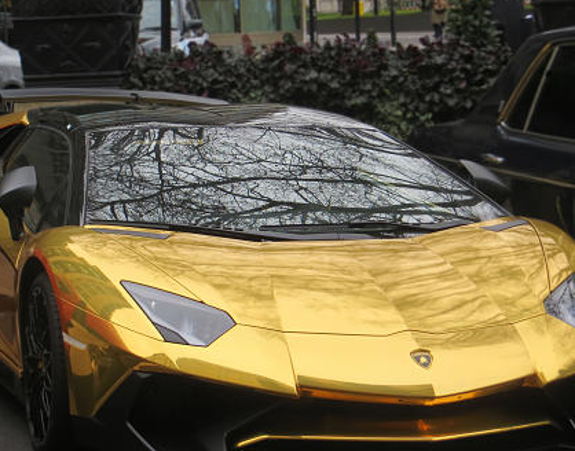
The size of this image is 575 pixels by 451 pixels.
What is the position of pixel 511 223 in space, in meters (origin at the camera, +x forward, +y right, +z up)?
(6.38, 0.86, 0.01)

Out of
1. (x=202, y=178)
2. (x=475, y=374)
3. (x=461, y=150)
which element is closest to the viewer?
(x=475, y=374)

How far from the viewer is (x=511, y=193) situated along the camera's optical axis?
7653 millimetres

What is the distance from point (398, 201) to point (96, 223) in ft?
3.89

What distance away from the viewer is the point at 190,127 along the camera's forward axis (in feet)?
21.9

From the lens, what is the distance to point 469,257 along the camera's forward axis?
5.88m

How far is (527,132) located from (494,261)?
205 centimetres

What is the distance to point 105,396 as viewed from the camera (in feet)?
17.2

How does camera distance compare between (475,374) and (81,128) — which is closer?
(475,374)

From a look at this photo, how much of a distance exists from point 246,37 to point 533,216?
21.5ft

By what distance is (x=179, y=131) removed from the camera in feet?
21.7

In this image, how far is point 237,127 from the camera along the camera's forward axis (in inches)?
264

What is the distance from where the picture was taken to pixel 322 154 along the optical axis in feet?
21.7

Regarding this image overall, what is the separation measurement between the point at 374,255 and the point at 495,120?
2434 millimetres

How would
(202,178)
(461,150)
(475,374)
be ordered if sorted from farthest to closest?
1. (461,150)
2. (202,178)
3. (475,374)

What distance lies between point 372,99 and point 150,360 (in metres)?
7.62

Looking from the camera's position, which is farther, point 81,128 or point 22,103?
point 22,103

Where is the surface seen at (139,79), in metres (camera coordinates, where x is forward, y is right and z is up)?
(13.12, -1.18, 1.17)

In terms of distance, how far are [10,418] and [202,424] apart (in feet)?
5.09

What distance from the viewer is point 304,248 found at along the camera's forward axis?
230 inches

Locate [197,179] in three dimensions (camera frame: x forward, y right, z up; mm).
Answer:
(6260, -342, 175)

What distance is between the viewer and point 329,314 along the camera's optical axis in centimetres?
534
